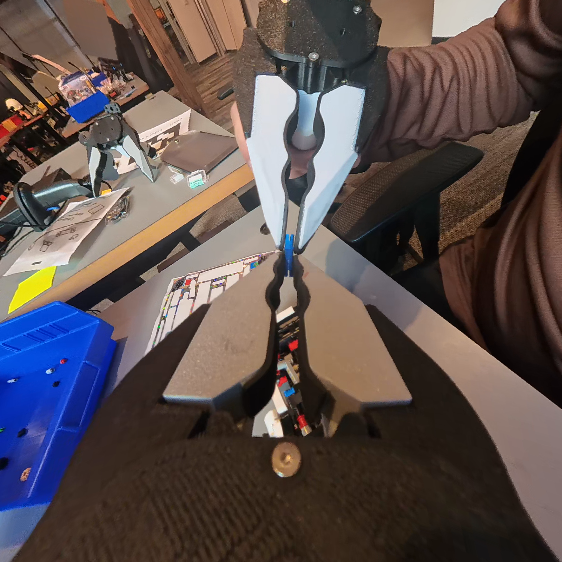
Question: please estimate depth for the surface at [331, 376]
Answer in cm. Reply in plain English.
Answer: In camera coordinates, the surface at [331, 376] has a depth of 6.9 centimeters.

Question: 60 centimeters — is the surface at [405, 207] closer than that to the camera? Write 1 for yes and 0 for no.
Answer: 1

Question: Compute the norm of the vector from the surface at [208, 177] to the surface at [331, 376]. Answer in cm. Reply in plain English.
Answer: Measured in 3D, the distance from the surface at [208, 177] to the surface at [331, 376] is 45.7 centimeters.

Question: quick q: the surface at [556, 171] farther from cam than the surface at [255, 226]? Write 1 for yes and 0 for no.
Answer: 0

